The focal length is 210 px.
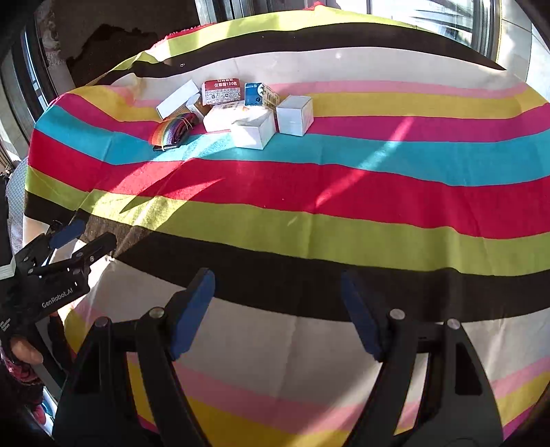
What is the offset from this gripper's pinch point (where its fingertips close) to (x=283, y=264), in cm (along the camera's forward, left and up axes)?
(4.6, -0.2, -0.4)

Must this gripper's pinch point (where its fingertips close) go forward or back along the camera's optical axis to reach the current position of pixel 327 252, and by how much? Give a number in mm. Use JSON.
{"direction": "forward", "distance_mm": 48}

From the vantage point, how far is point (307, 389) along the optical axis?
0.370 ft

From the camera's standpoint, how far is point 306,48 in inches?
10.76

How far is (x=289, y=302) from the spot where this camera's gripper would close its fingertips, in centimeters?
4.1

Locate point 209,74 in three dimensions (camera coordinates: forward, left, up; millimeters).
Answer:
(329, 137, 279)

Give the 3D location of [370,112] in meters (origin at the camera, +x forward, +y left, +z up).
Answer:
(0.284, -0.144, 0.166)

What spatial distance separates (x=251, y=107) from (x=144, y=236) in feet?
0.713

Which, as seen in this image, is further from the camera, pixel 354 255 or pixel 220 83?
pixel 220 83

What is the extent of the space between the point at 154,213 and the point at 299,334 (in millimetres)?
211

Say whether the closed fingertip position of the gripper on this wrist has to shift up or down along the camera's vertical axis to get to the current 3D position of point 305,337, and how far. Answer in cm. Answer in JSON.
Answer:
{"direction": "down", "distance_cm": 5.3}

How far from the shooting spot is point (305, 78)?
0.303 m

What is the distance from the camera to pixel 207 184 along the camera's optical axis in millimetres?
245

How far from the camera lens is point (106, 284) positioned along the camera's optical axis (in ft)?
0.565

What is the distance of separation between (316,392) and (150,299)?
6.49 inches

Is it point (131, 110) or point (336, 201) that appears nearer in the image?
point (336, 201)

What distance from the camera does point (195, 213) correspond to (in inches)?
8.65

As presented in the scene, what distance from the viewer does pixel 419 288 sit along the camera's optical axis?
145 mm

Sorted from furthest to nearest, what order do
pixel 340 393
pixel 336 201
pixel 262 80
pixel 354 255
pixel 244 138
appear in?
pixel 262 80 > pixel 244 138 > pixel 336 201 > pixel 354 255 > pixel 340 393

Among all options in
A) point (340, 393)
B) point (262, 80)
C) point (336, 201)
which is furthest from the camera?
point (262, 80)

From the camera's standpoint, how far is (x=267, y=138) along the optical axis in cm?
27.7

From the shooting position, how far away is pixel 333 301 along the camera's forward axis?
15.1 cm

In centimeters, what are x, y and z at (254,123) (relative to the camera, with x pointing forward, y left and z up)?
(25.4, 3.2, 12.1)

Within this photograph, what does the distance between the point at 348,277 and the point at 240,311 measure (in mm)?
96

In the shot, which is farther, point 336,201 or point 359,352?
point 336,201

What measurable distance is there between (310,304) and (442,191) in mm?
207

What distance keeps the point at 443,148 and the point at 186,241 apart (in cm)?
35.6
